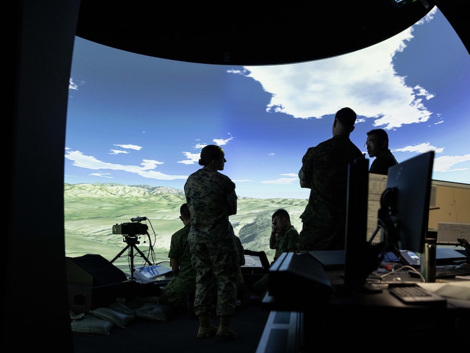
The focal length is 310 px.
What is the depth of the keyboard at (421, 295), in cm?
90.1
